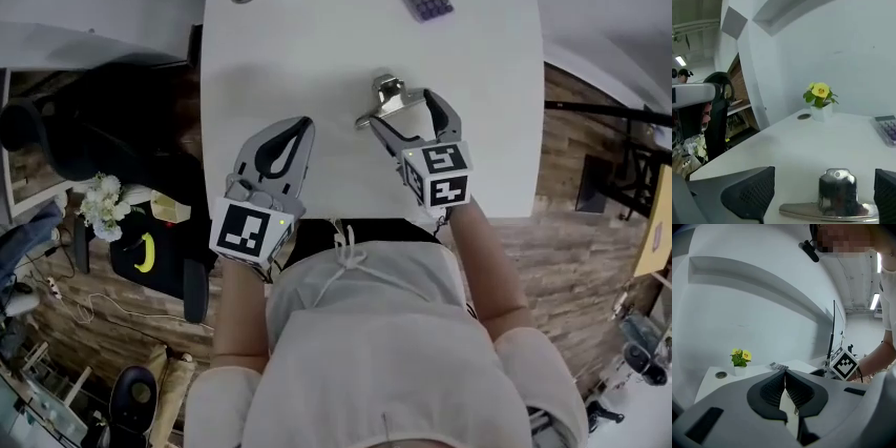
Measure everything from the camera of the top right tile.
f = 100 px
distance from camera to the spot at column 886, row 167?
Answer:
4.8 in
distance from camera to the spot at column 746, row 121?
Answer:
107.2 in
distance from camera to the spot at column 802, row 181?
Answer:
7.4 in
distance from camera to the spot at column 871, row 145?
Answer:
7.5 in
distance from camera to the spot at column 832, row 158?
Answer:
8.2 in
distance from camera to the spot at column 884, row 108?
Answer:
12.5 in
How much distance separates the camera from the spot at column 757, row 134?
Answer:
17.9 in
